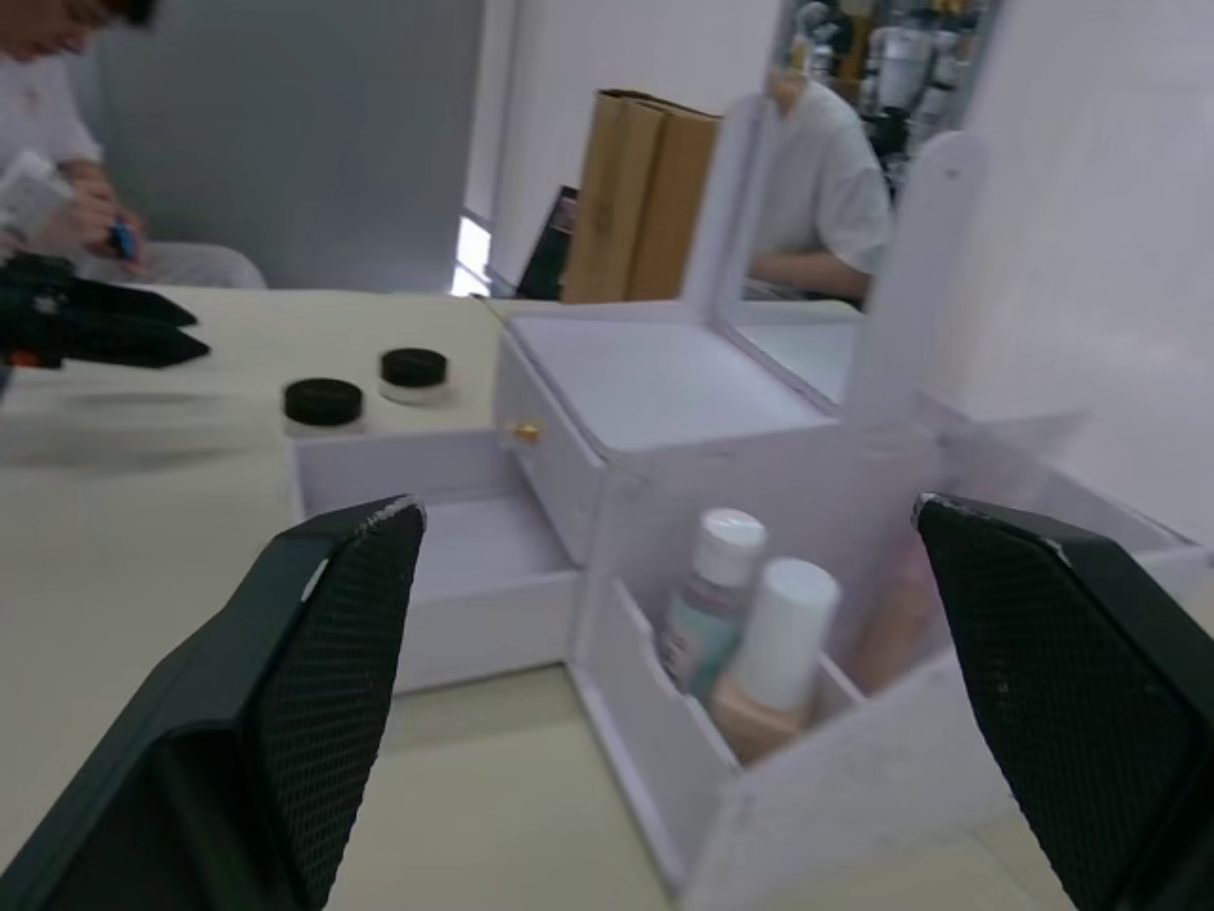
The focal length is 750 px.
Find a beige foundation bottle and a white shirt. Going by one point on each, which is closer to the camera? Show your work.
Beige foundation bottle: at (761, 703), depth: about 24.4 cm
White shirt: at (40, 122), depth: about 114.7 cm
Depths: 24.4 < 114.7
Answer: beige foundation bottle
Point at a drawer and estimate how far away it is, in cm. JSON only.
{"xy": [562, 469], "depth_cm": 32.5}
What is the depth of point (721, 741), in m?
0.24
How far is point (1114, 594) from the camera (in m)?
0.07
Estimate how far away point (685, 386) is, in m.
0.35
